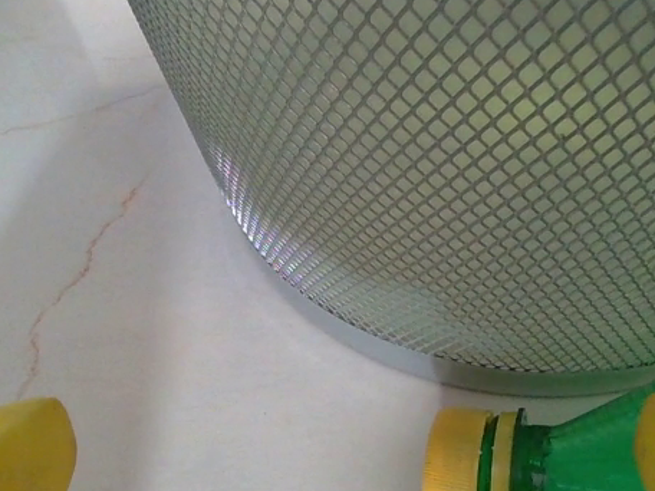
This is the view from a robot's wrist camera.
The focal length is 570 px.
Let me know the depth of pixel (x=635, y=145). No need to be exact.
3in.

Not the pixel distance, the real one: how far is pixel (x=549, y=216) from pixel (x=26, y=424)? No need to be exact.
4in.

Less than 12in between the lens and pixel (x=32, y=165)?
Yes.

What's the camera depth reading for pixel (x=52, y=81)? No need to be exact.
11in.

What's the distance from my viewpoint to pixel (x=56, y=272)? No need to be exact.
8in.

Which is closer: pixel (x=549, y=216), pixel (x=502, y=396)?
Pixel (x=549, y=216).

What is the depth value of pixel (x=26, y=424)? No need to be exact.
3in.

